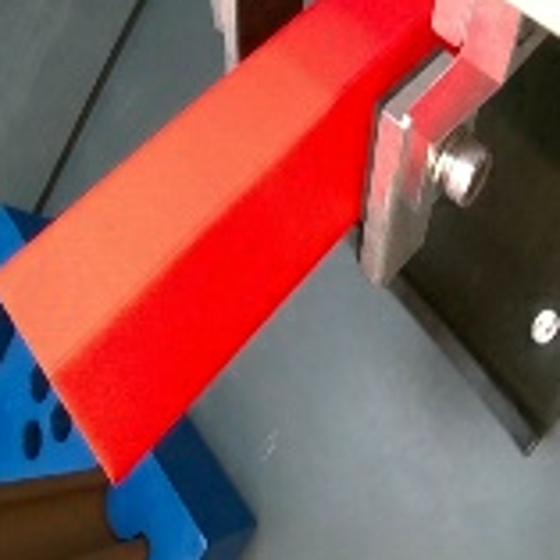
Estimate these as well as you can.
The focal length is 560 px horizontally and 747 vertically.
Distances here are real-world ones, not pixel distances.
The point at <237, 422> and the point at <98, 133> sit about 7.6 inches from each other.
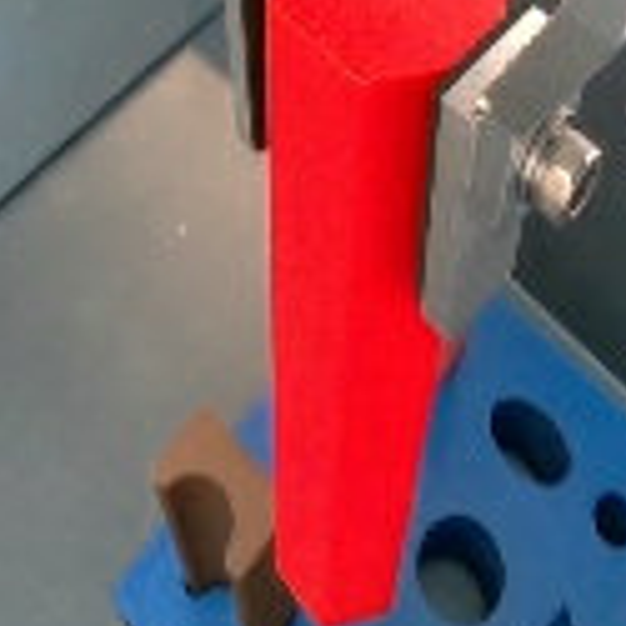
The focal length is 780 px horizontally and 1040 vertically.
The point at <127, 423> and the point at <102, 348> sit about 1.7 inches from each other.
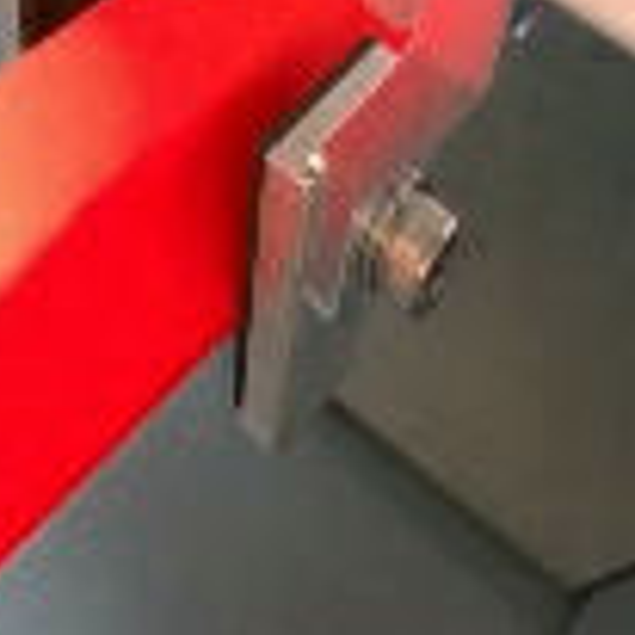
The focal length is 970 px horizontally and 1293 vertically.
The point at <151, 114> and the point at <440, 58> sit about 1.3 inches from each other.
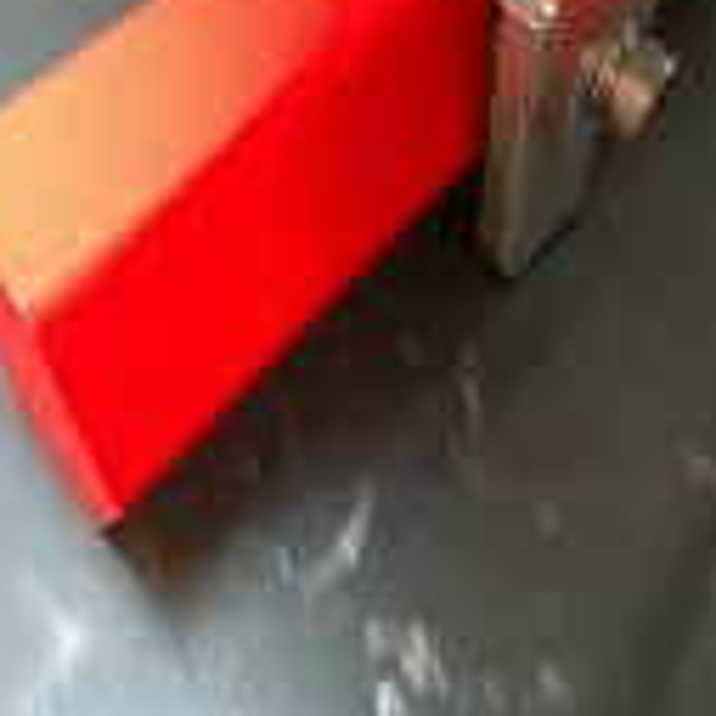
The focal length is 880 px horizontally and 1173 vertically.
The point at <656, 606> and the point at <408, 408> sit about 1.5 inches from each other.
